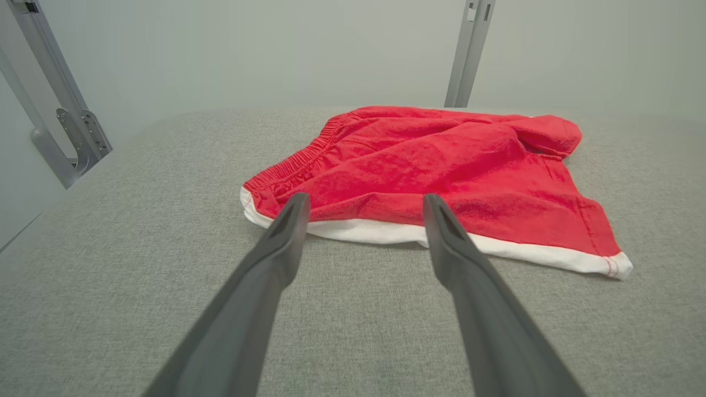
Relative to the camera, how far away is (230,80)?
2.248 ft

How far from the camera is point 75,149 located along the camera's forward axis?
73.8cm

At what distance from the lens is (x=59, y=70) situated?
623 mm

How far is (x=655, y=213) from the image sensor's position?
258 mm

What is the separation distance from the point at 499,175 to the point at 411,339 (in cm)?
18.4

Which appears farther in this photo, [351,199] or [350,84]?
[350,84]

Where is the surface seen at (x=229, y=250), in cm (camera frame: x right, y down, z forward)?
(-9.2, 3.9, 21.7)

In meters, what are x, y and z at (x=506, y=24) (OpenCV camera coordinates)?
(0.361, -0.409, 0.639)

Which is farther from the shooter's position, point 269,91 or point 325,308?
point 269,91

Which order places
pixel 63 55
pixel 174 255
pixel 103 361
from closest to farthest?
pixel 103 361, pixel 174 255, pixel 63 55

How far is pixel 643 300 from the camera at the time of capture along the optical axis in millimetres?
193

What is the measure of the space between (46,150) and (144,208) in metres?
0.63

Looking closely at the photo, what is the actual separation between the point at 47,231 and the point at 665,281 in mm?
502

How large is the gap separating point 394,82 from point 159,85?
1.900 ft

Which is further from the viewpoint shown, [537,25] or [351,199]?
[537,25]

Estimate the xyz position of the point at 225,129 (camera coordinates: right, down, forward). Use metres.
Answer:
(-0.165, -0.089, 0.370)

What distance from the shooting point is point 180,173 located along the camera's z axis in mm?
293

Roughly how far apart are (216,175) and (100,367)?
17.8 centimetres

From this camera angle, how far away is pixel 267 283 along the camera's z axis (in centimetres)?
7.6

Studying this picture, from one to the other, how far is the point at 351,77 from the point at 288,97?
0.17 metres

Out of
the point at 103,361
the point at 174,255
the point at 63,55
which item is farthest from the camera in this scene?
the point at 63,55

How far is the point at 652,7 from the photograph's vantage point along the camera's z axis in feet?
2.05

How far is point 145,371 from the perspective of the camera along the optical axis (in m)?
0.16
